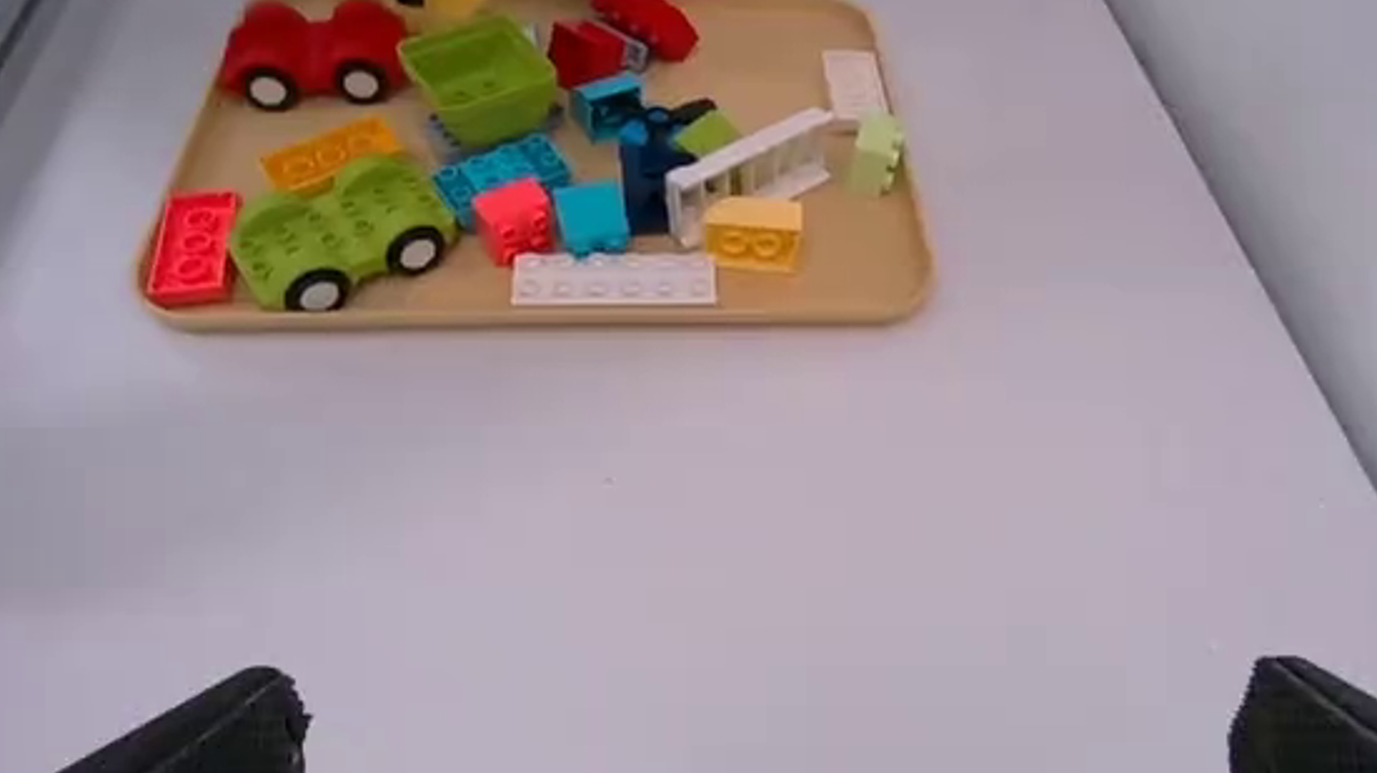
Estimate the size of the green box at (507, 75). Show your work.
Physical size ≈ 7.1 cm
Edge pixels: (427, 97), (552, 63)
Size in pixels = sqrt((552 - 427)^2 + (97 - 63)^2) = 130 px
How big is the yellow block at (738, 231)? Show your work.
Physical size ≈ 4.8 cm
Edge pixels: (703, 229), (800, 237)
Size in pixels = sqrt((800 - 703)^2 + (237 - 229)^2) = 97 px
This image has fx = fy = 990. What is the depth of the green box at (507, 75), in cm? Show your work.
Distance from the camera = focal length * physical size / size in pixels = 990 * 7.1 / 130 = 54.1 cm
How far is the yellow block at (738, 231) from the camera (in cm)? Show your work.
Distance from the camera = focal length * physical size / size in pixels = 990 * 4.8 / 97 = 49.0 cm
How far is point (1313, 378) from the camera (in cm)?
49.3
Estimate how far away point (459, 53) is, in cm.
52.3
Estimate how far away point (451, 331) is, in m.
0.459
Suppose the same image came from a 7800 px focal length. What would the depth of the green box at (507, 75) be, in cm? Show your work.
Distance from the camera = focal length * physical size / size in pixels = 7800 * 7.1 / 130 = 426.0 cm
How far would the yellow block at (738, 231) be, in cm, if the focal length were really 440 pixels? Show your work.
Distance from the camera = focal length * physical size / size in pixels = 440 * 4.8 / 97 = 21.8 cm
